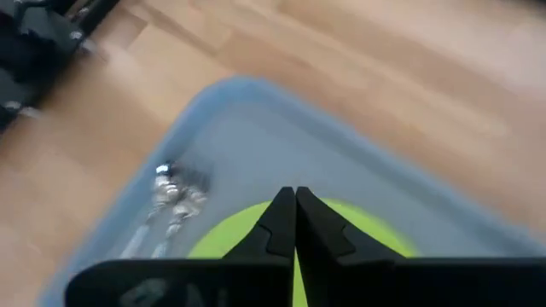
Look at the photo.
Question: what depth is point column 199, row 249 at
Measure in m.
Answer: 0.261 meters.

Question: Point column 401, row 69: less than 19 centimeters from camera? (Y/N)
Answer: N.

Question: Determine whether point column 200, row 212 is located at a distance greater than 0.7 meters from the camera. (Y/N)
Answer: N.

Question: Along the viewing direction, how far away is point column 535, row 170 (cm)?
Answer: 26.4 centimeters.

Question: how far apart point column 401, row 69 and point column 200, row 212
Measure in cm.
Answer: 26.9 centimeters.

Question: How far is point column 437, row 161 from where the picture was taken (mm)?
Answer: 277 millimeters.

